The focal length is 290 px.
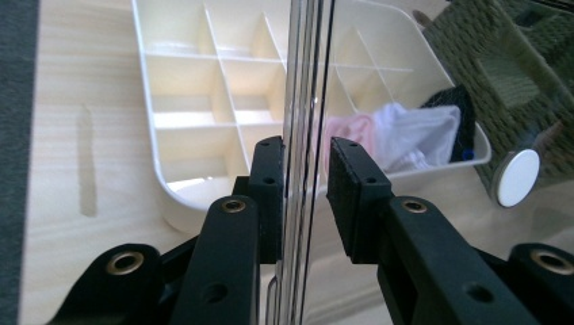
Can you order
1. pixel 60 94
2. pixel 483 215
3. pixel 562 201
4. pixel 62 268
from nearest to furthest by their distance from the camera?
pixel 62 268, pixel 60 94, pixel 483 215, pixel 562 201

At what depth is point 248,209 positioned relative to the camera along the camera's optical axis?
2.91 inches

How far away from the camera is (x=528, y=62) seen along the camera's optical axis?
1.061 feet

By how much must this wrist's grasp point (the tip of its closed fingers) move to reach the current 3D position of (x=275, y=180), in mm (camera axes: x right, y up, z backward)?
(-13, -3, 28)

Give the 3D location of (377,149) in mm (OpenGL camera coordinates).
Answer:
(71, 10, -233)

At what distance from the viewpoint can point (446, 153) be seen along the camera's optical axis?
0.247 m

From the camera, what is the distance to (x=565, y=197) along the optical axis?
44.6 cm

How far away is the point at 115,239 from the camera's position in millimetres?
194

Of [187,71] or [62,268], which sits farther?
[187,71]

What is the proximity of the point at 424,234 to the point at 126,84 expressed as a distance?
260 mm

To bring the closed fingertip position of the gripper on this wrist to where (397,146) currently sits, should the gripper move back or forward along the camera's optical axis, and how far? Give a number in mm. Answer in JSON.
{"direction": "forward", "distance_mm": 124}

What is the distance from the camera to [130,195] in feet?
0.687

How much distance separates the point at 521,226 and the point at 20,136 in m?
1.058

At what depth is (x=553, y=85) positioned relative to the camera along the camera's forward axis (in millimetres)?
306

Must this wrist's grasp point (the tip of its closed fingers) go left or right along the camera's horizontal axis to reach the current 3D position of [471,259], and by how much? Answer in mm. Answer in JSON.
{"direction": "right", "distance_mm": 27}

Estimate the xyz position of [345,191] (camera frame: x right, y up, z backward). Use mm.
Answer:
(18, -9, -91)

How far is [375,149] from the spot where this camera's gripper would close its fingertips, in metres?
0.136

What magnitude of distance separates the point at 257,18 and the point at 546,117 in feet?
1.056

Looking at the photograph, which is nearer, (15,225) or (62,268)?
(62,268)

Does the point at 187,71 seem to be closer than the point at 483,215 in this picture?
Yes

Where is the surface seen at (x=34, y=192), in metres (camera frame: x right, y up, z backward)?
(-0.163, -0.020, -0.188)

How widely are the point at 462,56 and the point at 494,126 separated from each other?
10.4 cm

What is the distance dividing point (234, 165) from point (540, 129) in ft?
1.089

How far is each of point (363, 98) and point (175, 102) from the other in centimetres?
20.3

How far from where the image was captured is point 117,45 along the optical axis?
26.1 centimetres

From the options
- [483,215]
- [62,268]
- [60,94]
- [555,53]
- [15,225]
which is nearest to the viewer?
[62,268]

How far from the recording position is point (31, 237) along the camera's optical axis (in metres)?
0.177
